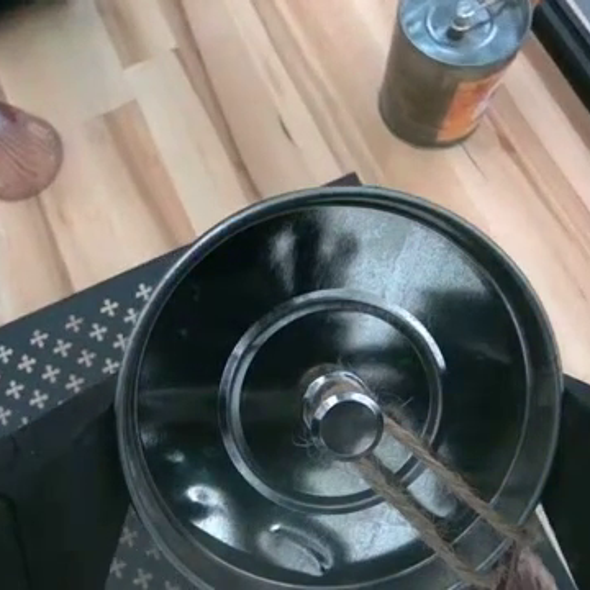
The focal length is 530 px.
**Question:** how much distance between gripper fingers and the metal holder at (338, 408)
[meters]
**Answer:** 0.023 m

